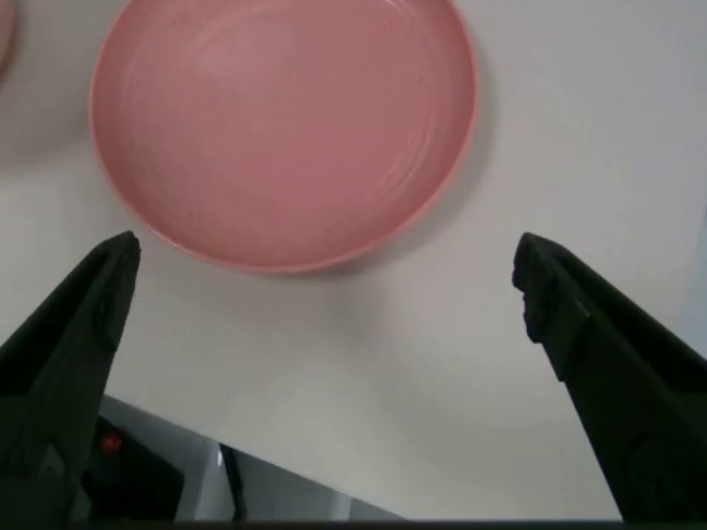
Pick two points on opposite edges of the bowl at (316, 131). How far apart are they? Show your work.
Actual size: about 16.5 cm
Edges: (92, 131), (472, 131)
Apparent size = 472 - 92 = 380 px
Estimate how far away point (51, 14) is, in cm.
26.1
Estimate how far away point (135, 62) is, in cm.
23.7
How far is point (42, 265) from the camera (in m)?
0.226
